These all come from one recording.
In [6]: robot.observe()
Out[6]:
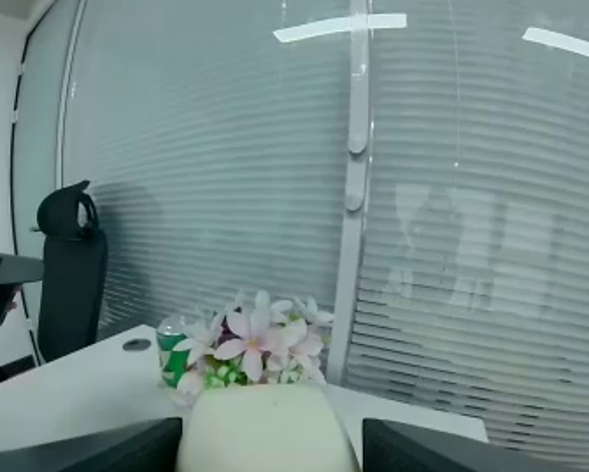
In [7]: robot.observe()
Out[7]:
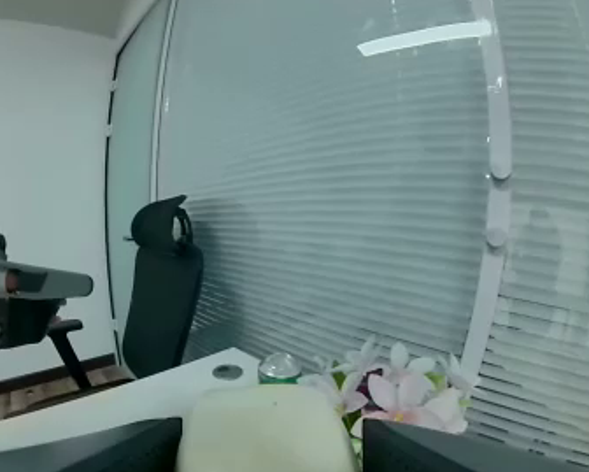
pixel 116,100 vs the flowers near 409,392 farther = pixel 116,100
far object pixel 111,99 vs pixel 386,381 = pixel 111,99
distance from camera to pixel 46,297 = 194 millimetres
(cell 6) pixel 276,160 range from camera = 532 millimetres
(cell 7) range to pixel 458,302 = 383 millimetres
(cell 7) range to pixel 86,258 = 1552 millimetres
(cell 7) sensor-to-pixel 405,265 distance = 443 millimetres
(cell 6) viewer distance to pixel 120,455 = 42 millimetres
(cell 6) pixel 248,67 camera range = 546 millimetres
